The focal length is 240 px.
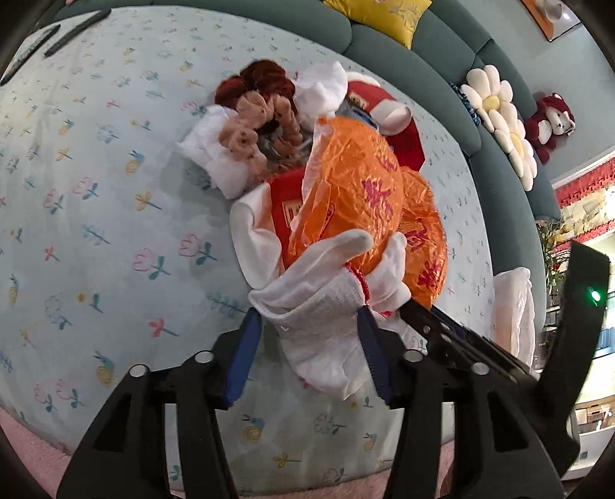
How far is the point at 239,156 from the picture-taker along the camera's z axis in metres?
0.12

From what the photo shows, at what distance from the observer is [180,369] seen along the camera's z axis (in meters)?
0.07

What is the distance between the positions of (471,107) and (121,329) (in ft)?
4.36

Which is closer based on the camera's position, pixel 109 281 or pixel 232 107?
pixel 109 281

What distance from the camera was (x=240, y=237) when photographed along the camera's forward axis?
4.69 inches

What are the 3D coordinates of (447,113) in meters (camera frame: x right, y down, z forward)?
(0.532, -0.522, 0.679)

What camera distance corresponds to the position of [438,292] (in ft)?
0.58

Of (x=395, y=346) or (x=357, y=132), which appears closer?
(x=395, y=346)

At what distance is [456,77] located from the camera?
85.9cm

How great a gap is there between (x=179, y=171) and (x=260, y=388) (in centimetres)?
15.1

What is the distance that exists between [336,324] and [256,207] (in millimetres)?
72

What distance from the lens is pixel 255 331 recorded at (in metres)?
0.10

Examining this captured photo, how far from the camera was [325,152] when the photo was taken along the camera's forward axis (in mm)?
112

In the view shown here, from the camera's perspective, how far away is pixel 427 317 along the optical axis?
0.15 meters

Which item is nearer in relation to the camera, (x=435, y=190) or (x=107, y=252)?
(x=107, y=252)

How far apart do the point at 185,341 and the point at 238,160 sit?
0.352ft

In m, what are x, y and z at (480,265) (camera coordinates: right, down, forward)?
(0.259, 0.025, 0.287)
